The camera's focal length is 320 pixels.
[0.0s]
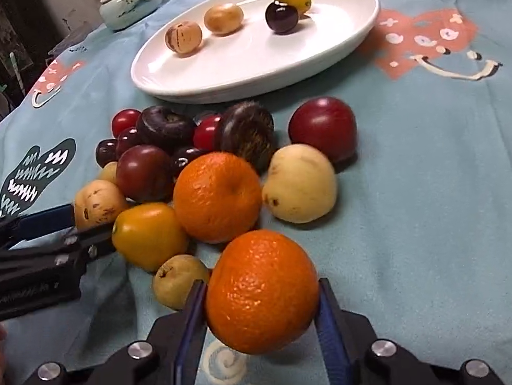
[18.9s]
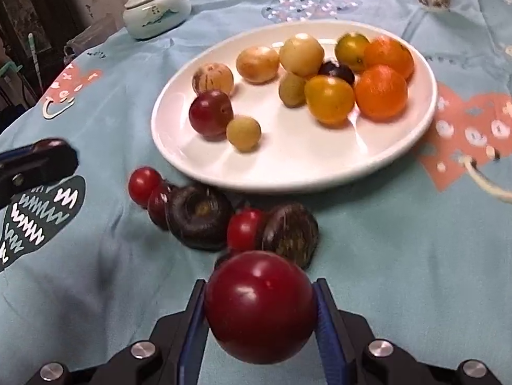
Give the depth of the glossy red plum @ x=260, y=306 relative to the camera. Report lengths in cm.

Close to 9.2 cm.

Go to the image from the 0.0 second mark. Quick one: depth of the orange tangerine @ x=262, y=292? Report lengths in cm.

That's 9.6 cm.

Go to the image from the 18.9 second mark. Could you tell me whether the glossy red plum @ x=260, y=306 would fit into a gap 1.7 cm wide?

no

